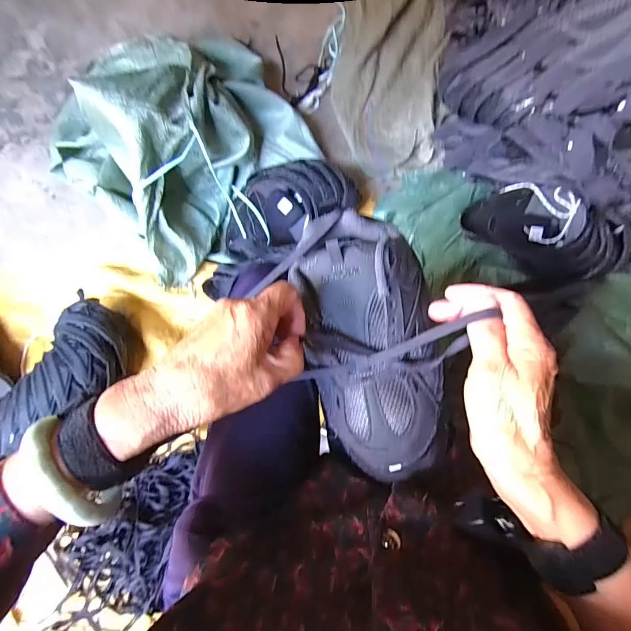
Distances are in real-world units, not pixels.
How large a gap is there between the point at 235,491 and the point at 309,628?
157mm

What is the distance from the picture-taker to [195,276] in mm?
813

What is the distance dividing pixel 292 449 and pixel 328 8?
1220mm

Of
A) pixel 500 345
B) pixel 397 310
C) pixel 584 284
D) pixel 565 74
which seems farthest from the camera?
pixel 584 284

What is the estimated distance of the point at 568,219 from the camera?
76.2 centimetres

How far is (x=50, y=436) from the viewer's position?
20.8 centimetres

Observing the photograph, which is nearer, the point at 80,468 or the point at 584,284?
the point at 80,468

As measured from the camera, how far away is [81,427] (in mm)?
211

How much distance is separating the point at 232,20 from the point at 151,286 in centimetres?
86.2

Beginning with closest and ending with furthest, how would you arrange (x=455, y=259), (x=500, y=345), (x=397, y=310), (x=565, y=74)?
(x=500, y=345), (x=397, y=310), (x=565, y=74), (x=455, y=259)

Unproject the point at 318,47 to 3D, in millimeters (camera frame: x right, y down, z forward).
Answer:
(8, -763, 1015)

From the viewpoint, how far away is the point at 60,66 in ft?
3.419

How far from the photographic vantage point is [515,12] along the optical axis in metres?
0.737

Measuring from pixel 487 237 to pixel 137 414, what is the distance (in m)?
0.797

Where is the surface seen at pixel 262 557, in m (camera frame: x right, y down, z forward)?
(-0.038, 0.174, 0.256)

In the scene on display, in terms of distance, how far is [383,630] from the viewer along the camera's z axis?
0.196 metres

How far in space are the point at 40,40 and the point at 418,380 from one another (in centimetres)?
142.7

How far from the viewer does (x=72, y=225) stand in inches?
35.92

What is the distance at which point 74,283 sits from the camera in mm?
881

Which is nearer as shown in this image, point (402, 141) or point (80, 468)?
point (80, 468)

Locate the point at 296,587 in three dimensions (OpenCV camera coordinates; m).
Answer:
(-0.013, 0.177, 0.233)

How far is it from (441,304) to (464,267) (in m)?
0.611
